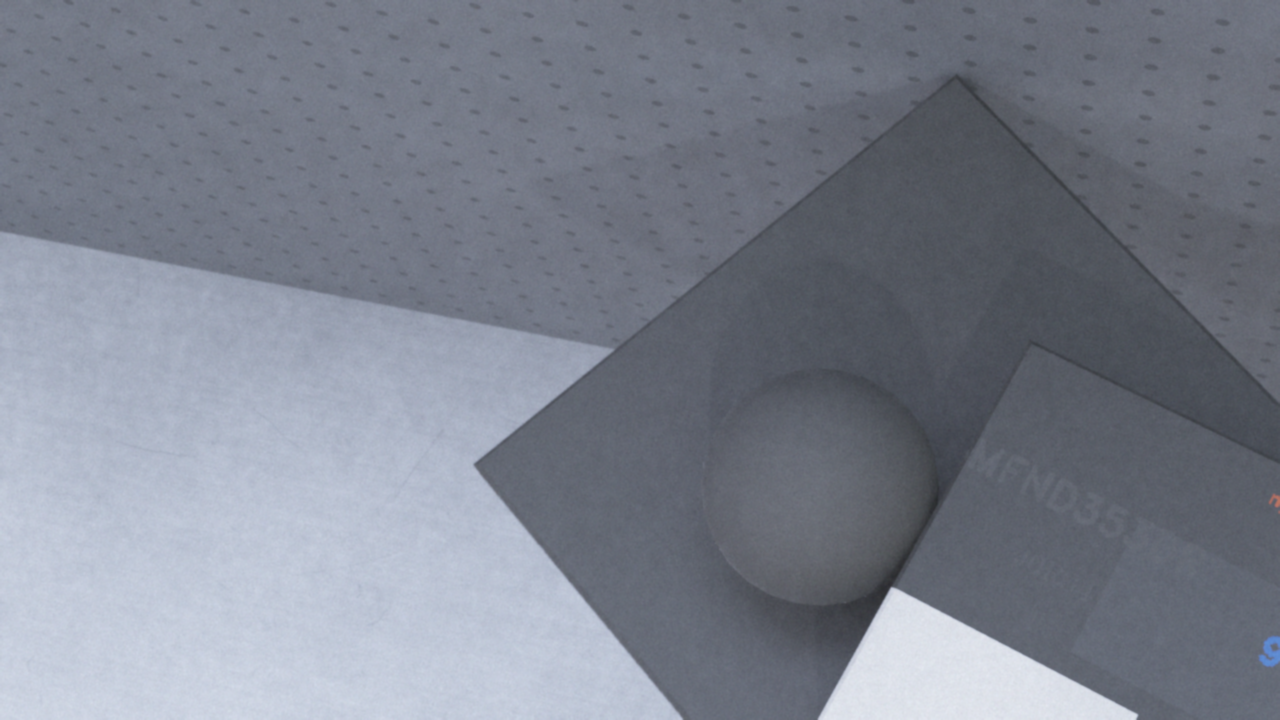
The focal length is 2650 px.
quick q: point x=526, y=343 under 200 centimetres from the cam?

Yes.

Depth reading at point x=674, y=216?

59.9 centimetres.

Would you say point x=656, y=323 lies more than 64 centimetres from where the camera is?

No.

